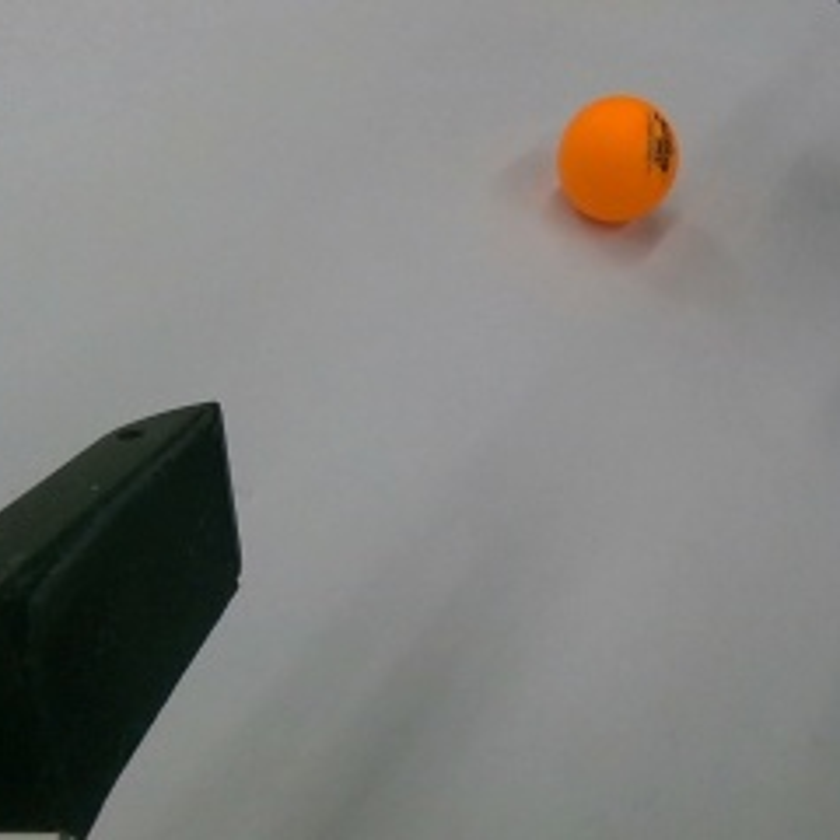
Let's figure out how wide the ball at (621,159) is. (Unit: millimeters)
38mm

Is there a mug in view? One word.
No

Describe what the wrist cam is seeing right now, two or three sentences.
An orange ball with dark printing on it sits on a plain light grey surface, toward the upper right. A dark gripper finger comes in from the lower left and isn't touching the ball. Soft shadows fall across the surface.

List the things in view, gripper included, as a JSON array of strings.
["orange ball", "dark gripper finger", "light grey surface"]

